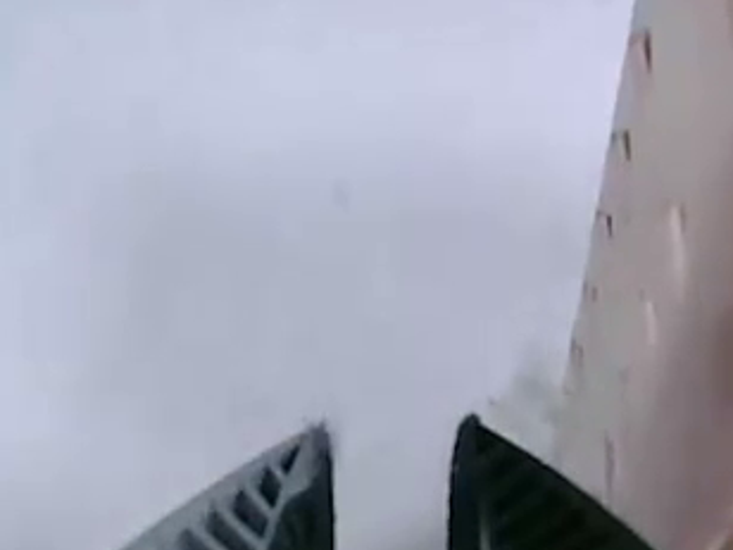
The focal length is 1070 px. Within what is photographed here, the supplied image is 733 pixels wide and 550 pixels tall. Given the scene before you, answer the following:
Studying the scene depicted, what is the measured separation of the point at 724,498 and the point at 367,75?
0.227 m

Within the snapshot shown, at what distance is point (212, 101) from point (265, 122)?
0.060 feet

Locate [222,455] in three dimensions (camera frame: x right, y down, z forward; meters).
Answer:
(-0.032, 0.040, 0.240)

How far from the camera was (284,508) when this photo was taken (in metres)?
0.114

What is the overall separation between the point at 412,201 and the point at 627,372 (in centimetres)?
16.0

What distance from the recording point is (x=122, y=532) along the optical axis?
9.00 inches

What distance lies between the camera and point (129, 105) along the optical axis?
312mm

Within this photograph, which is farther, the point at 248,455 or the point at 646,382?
the point at 248,455

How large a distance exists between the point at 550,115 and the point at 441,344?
88mm

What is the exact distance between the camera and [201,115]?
12.19 inches

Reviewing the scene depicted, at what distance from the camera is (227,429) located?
0.801 feet

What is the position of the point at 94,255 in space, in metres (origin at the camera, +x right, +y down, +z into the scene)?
(-0.070, -0.005, 0.277)

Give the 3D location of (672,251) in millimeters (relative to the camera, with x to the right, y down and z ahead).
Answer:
(31, -2, 108)

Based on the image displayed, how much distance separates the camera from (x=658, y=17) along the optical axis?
116mm

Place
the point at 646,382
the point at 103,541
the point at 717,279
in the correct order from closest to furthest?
1. the point at 717,279
2. the point at 646,382
3. the point at 103,541

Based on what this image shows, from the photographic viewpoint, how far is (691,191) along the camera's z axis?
10.1cm

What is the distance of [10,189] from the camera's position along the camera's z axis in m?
0.291

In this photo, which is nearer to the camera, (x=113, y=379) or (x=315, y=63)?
(x=113, y=379)

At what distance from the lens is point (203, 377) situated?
0.253 m

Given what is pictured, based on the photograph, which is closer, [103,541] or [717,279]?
[717,279]

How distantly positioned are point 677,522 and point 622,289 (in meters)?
0.030

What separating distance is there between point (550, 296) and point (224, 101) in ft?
0.373

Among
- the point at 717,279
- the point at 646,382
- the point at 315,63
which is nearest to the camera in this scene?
the point at 717,279
